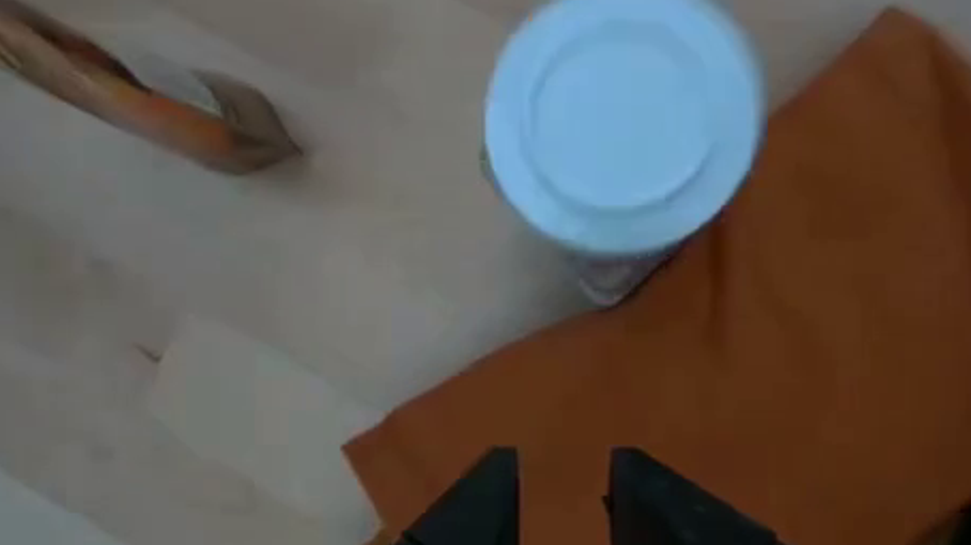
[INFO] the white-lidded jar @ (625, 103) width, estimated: 4 centimeters.
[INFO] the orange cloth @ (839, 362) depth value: 20 centimeters.
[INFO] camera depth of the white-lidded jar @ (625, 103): 11 centimeters.
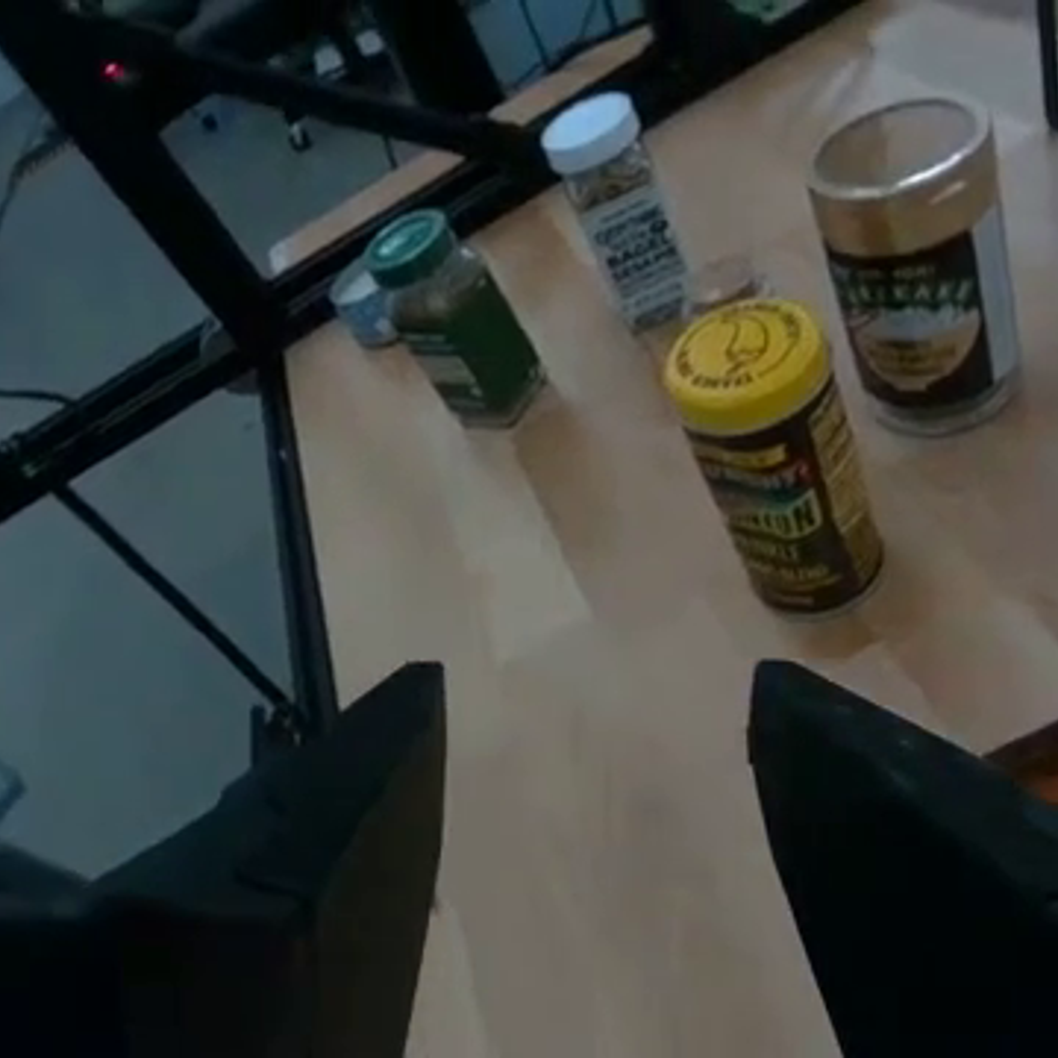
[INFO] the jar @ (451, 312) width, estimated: 5 centimeters.
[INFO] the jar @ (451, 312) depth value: 45 centimeters.
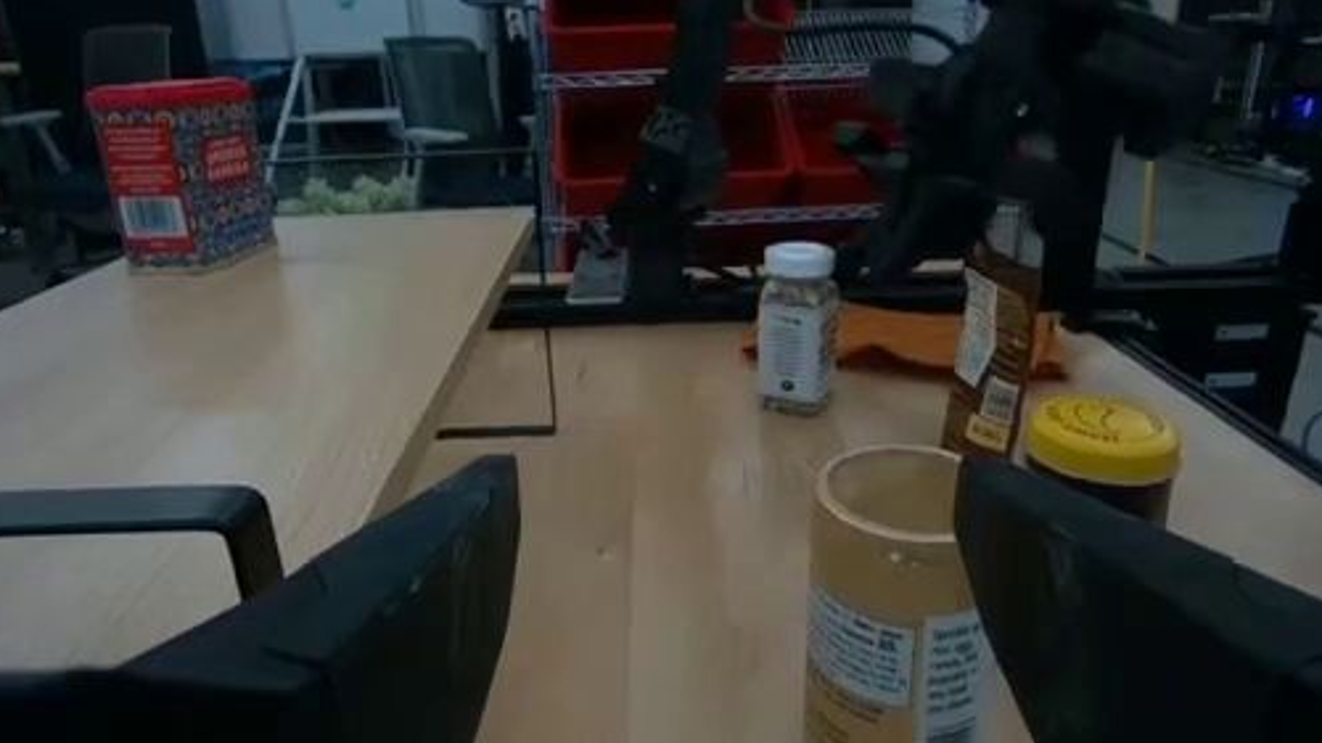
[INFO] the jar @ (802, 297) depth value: 55 centimeters.
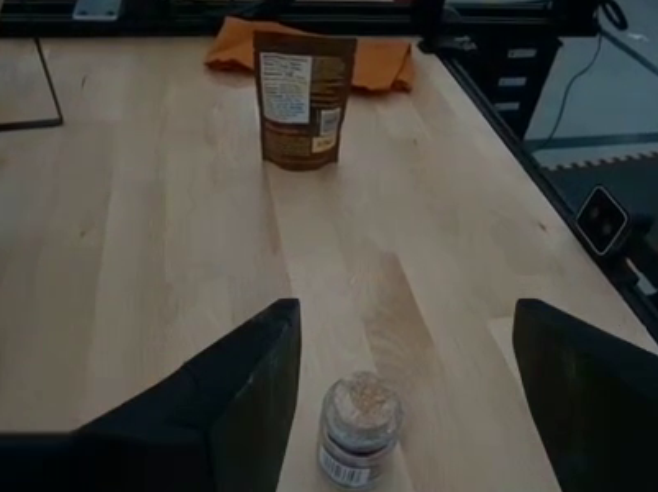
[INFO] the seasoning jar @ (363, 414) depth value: 25 centimeters.
